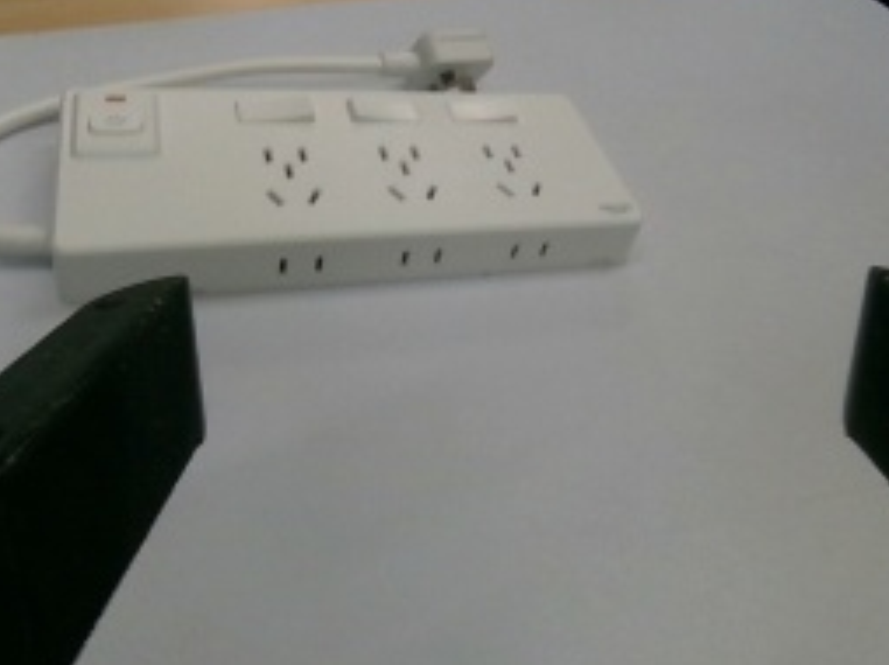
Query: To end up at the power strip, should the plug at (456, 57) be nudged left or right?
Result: left
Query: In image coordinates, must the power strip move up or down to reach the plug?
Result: up
